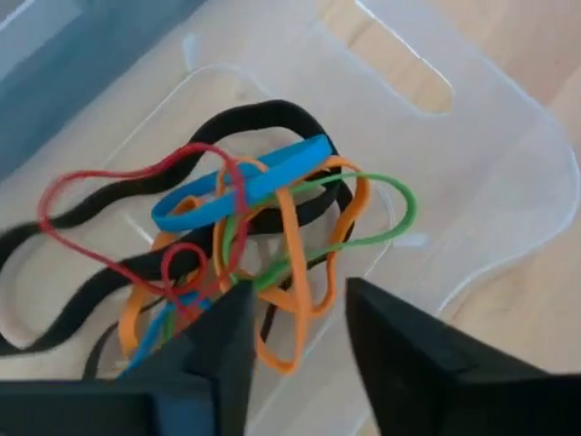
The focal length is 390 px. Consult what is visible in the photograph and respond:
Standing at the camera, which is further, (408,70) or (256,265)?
(408,70)

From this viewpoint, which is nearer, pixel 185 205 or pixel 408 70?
pixel 185 205

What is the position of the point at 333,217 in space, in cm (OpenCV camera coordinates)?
(1.8, 0.0, 17.1)

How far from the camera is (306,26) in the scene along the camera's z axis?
0.186 m

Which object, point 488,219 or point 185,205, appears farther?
point 488,219

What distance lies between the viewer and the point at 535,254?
196 millimetres

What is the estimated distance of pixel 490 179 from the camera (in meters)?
0.196

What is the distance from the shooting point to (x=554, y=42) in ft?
0.699

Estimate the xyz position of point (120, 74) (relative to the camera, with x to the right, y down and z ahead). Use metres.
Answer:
(-0.072, -0.061, 0.161)

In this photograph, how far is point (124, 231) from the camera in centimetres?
15.6

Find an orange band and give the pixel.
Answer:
[288, 333]

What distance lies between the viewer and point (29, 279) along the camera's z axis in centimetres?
14.5

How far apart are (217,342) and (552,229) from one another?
0.633 ft

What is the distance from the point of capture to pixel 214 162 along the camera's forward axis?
16.3cm

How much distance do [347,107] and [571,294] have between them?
0.141 m

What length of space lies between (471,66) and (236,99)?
0.120m

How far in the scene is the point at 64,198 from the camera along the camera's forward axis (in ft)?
0.490

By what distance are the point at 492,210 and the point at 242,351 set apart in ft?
0.521
